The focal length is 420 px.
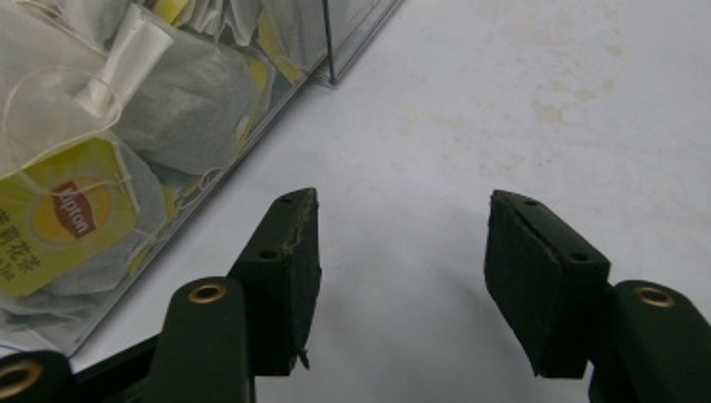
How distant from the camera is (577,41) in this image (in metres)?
0.171

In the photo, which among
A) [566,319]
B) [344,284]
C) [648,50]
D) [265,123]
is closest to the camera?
[566,319]

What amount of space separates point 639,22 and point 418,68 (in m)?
0.102

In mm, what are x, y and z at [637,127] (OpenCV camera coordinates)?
(100, -26, 143)

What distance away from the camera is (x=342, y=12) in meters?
0.144

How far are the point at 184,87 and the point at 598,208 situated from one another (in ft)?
0.407

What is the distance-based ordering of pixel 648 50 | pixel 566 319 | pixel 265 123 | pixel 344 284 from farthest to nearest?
pixel 648 50
pixel 265 123
pixel 344 284
pixel 566 319

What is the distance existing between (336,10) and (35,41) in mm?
85

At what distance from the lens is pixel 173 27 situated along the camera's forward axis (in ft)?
0.331

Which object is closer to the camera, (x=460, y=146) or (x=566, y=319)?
(x=566, y=319)

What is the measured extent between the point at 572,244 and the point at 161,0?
106 millimetres

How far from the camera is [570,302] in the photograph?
0.067 metres

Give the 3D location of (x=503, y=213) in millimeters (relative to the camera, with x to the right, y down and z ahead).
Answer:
(31, 3, 87)

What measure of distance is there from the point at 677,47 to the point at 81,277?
22.3cm

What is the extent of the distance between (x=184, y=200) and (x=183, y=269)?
2.0 centimetres

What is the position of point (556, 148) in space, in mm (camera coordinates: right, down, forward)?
(69, -18, 140)

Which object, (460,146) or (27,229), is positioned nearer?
(27,229)

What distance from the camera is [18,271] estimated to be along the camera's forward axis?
8.5 centimetres

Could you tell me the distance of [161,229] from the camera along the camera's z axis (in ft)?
0.379

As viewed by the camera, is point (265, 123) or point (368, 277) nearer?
point (368, 277)

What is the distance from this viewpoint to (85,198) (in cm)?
9.0

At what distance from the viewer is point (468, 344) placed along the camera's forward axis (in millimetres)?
106

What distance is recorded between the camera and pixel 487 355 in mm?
104
